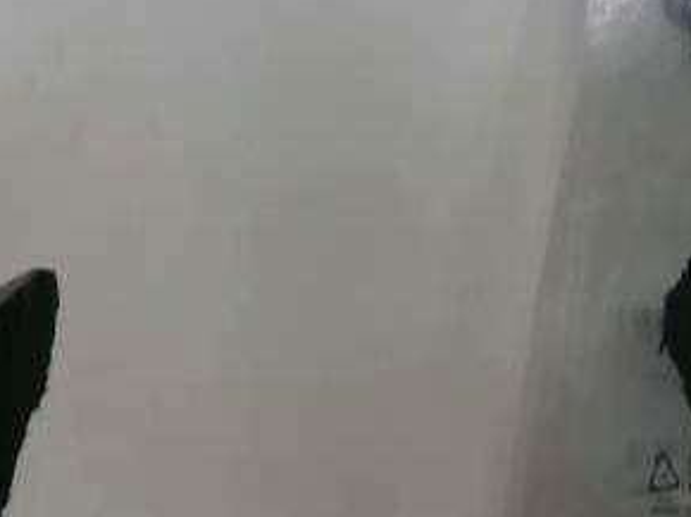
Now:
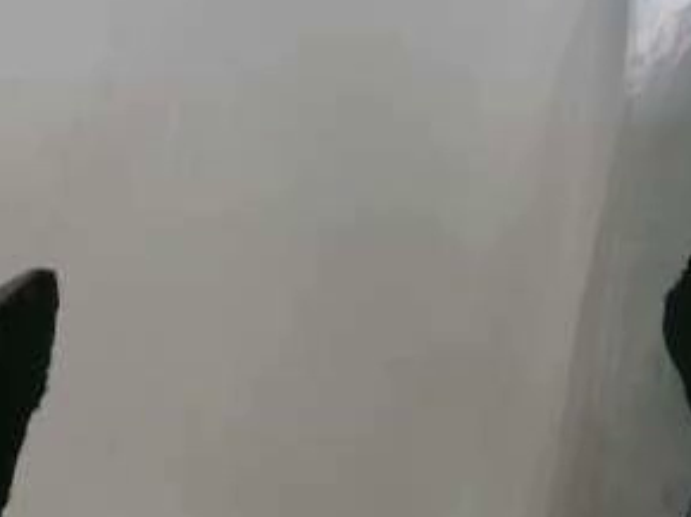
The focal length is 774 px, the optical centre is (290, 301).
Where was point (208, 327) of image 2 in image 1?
[165, 293]
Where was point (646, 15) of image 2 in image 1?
out of view
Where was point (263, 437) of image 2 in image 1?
[223, 405]
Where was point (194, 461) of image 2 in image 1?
[153, 431]
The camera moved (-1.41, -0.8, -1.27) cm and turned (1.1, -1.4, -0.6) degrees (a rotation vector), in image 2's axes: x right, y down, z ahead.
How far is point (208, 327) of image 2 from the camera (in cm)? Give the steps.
In image 1: (165, 293)
Lens distortion: small
Without the rotation = (165, 293) rotated by (-1.1, 1.4, 0.6) degrees = (184, 307)
Shift in x = 184 - 208 = -24 px
Pixels from centre = 184 - 290 = -106 px
Depth = (focal length * move right - pixels from centre * move ahead) / shift = (774 * (-1.41) - (-106) * (-1.27)) / (-24) = (-1091.34 - 134.62) / (-24) = -1225.96 / (-24) = 51.1 cm
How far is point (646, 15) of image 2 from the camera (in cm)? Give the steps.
In image 1: out of view, so can't triangulate
Depth by eye: about 39.1 cm
